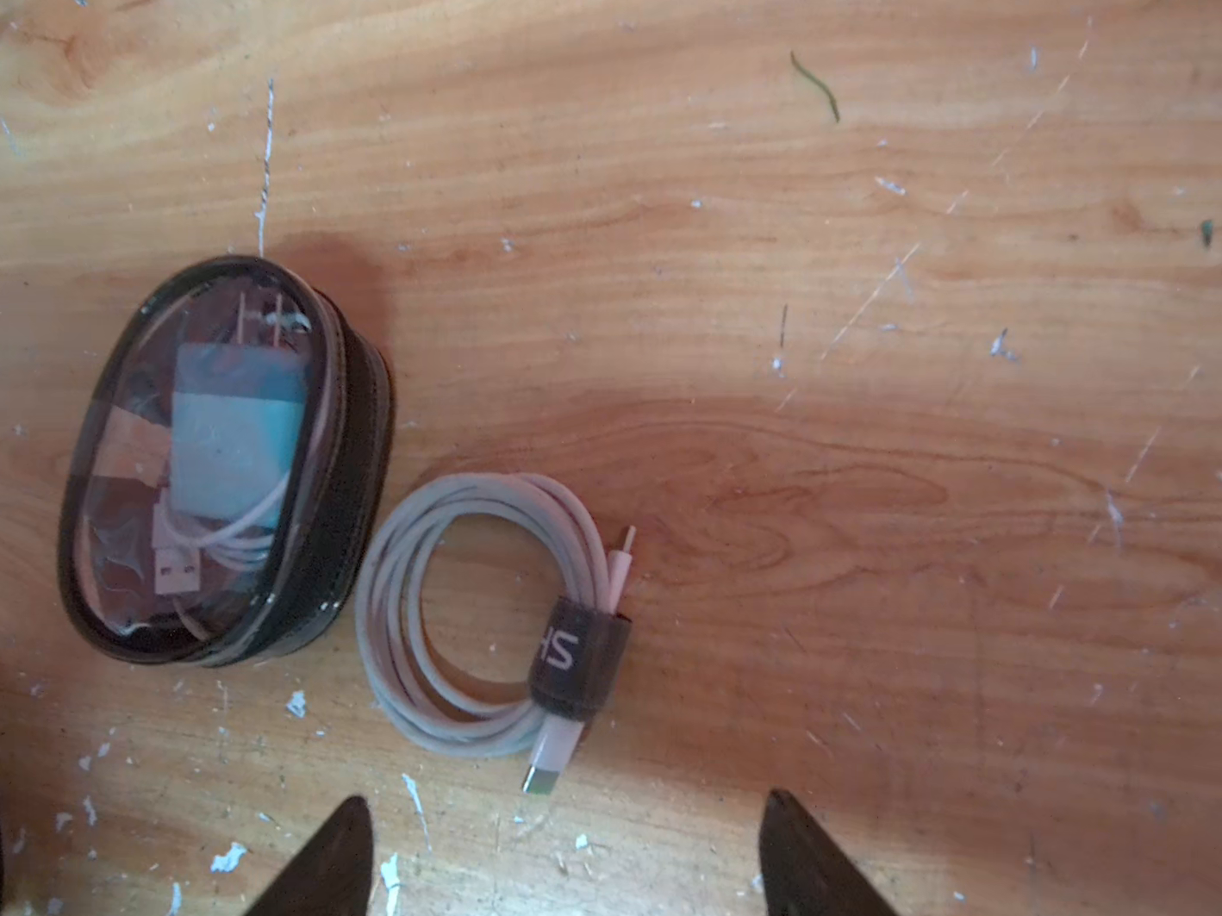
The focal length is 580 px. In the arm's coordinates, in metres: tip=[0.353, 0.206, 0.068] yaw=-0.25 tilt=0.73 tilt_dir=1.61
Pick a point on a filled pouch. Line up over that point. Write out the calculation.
Filled pouch: pixel (226, 456)
Where the gripper would land: (627, 761)
Gap right in the picture ~ -0.104 m
Gap up in the picture ~ 0.072 m
Picture right, in the arm's axes = (cos(yaw), sin(yaw)) = (cos(-0.25), sin(-0.25)) = (0.969, -0.247)
Picture up, in the arm's axes = (-sin(yaw), cos(yaw)) = (0.247, 0.969)
Move = gap right * picture right + gap up * picture up = -0.104 * (0.969, -0.247) + 0.072 * (0.247, 0.969) = (-0.083, 0.095) m
New position = tip + move = (0.353, 0.206) + (-0.083, 0.095) = (0.270, 0.301) m
Length of the move = sqrt((-0.083)**2 + 0.095**2) = 0.126 m
Lined up before the move (within 0.02 m)? 0.126 >= 0.02, so no
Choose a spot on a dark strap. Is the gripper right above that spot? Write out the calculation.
Dark strap: pixel (570, 652)
Where the gripper would land: (627, 761)
Gap right in the picture ~ -0.009 m
Gap up in the picture ~ 0.024 m
Picture right, in the arm's axes = (cos(yaw), sin(yaw)) = (cos(-0.25), sin(-0.25)) = (0.969, -0.247)
Picture up, in the arm's axes = (-sin(yaw), cos(yaw)) = (0.247, 0.969)
Move = gap right * picture right + gap up * picture up = -0.009 * (0.969, -0.247) + 0.024 * (0.247, 0.969) = (-0.003, 0.025) m
New position = tip + move = (0.353, 0.206) + (-0.003, 0.025) = (0.350, 0.231) m
Length of the move = sqrt((-0.003)**2 + 0.025**2) = 0.025 m
Lined up (within 0.02 m)? 0.025 >= 0.02, so no
